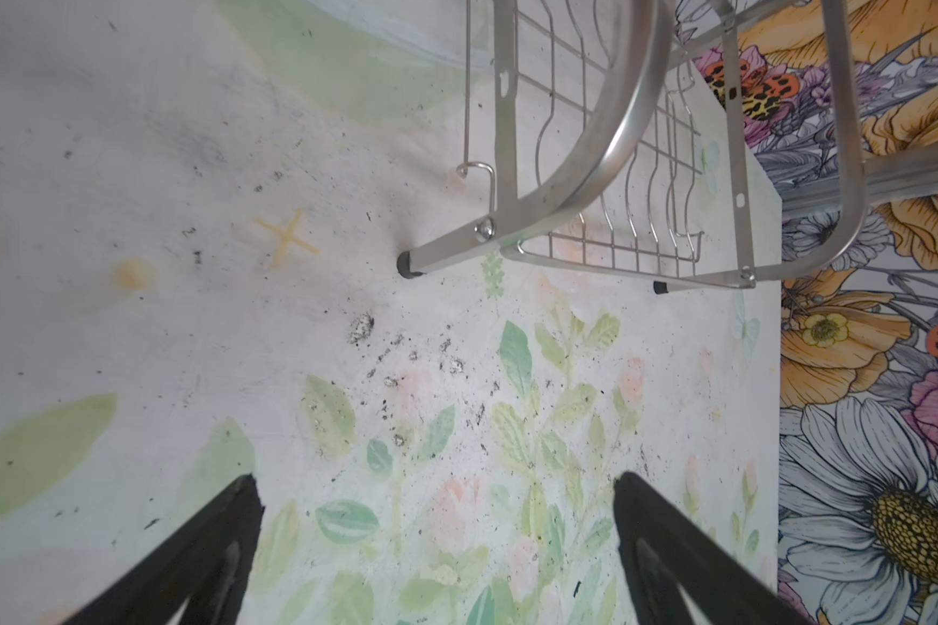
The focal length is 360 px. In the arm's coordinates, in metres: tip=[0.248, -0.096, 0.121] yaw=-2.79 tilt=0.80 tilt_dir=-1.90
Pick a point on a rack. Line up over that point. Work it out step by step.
Rack: pixel (640, 91)
Going straight down, the gripper lands at: (316, 421)
Gap right in the picture: about 0.043 m
Gap up in the picture: about 0.102 m
Picture right, in the arm's axes = (cos(yaw), sin(yaw)) = (cos(-2.79), sin(-2.79)) = (-0.939, -0.344)
Picture up, in the arm's axes = (-sin(yaw), cos(yaw)) = (0.344, -0.939)
Move = gap right * picture right + gap up * picture up = 0.043 * (-0.939, -0.344) + 0.102 * (0.344, -0.939) = (-0.005, -0.111) m
New position = tip + move = (0.248, -0.096) + (-0.005, -0.111) = (0.243, -0.207) m
Distance to move = sqrt((-0.005)^2 + (-0.111)^2) = 0.111 m
Already lined up (within 0.02 m)? 0.111 >= 0.02, so no
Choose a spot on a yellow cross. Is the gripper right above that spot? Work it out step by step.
Yellow cross: pixel (285, 234)
Going straight down, the gripper lands at: (316, 421)
Gap right in the picture: about -0.020 m
Gap up in the picture: about 0.088 m
Picture right, in the arm's axes = (cos(yaw), sin(yaw)) = (cos(-2.79), sin(-2.79)) = (-0.939, -0.344)
Picture up, in the arm's axes = (-sin(yaw), cos(yaw)) = (0.344, -0.939)
Move = gap right * picture right + gap up * picture up = -0.020 * (-0.939, -0.344) + 0.088 * (0.344, -0.939) = (0.049, -0.076) m
New position = tip + move = (0.248, -0.096) + (0.049, -0.076) = (0.297, -0.172) m
Distance to move = sqrt(0.049^2 + (-0.076)^2) = 0.090 m
Lined up (within 0.02 m)? 0.090 >= 0.02, so no
